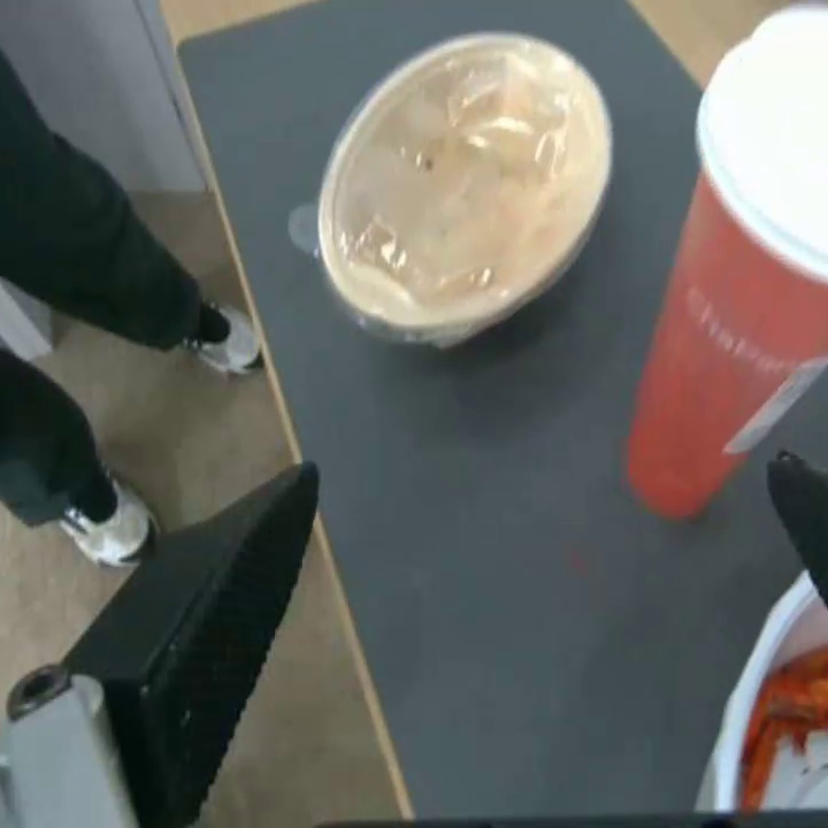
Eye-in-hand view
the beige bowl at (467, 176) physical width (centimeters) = 20
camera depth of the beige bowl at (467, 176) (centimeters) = 39
